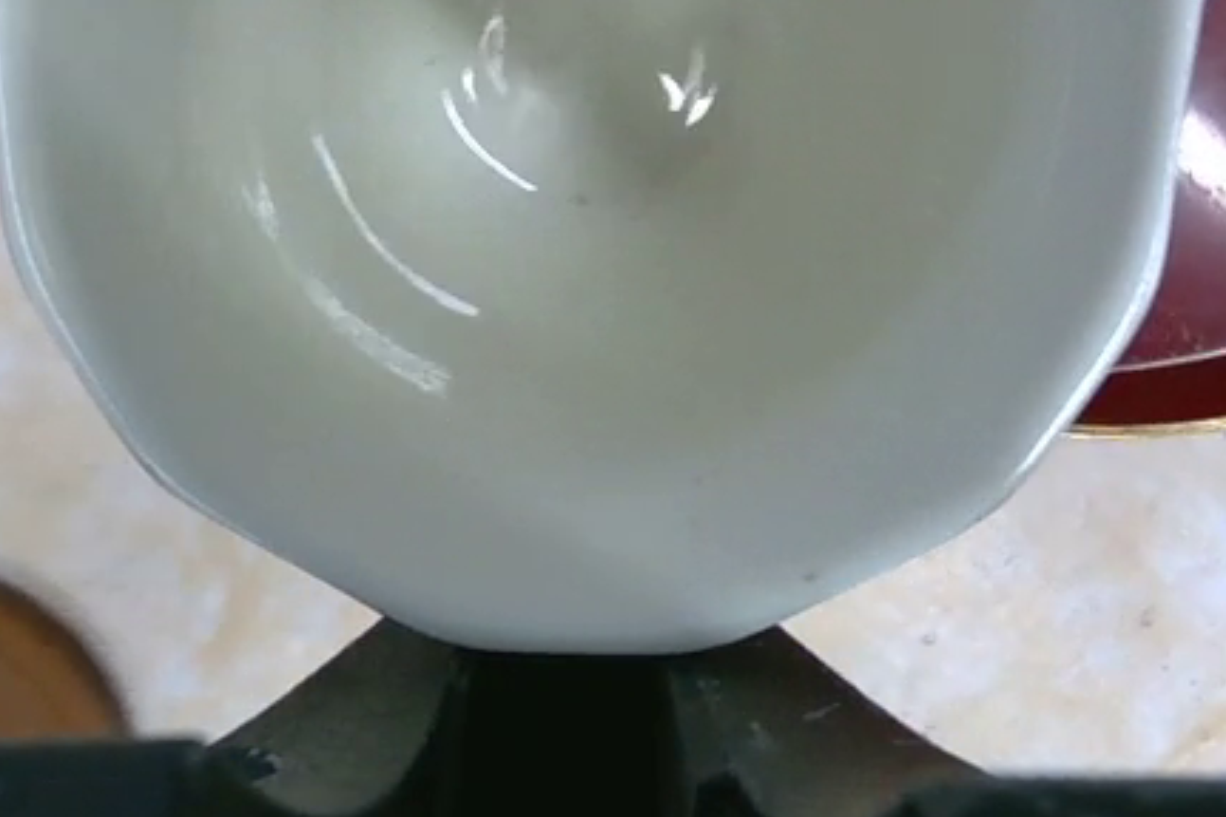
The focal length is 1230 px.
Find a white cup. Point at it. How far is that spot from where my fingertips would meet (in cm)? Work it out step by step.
Where the fingertips would meet: at (580, 533), depth ≈ 14.9 cm
White cup: at (573, 493), depth ≈ 9.5 cm
Forward = object depth − fingertip depth = 9.5 − 14.9 = -5.4 cm
Right of the fingertips ≈ -0.1 cm
Down from the fingertips ≈ -1.0 cm
Total distance = √(forward² + right² + down²) = √((-5.4)² + (-0.1)² + (-1.0)²) = 5.5 cm
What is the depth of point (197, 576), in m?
0.31
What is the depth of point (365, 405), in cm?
9.6
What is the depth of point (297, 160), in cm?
9.8
